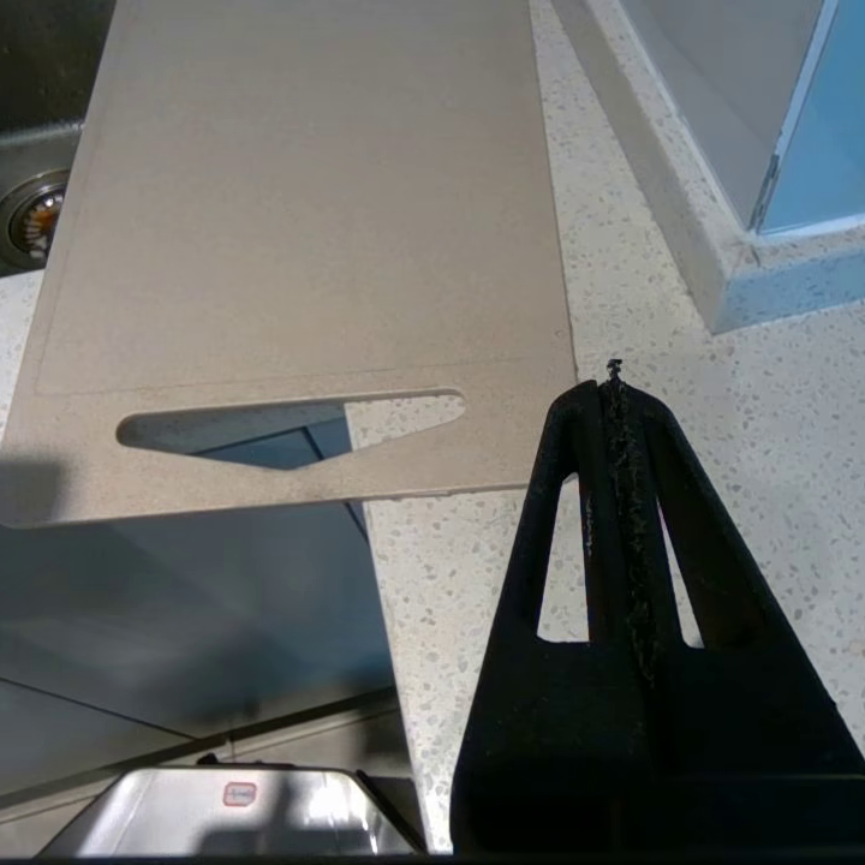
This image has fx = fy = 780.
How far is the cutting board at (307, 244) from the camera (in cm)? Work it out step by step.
True span ≈ 24.4 cm
Opposite edges: (49, 265), (556, 225)
Span in pixels = sqrt((556 - 49)^2 + (265 - 225)^2) = 509 px
Distance = focal length * true span / span in pixels = 780 * 24.4 / 509 = 37.4 cm
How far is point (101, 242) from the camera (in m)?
0.379
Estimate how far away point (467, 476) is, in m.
0.320
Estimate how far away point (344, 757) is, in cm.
101.9
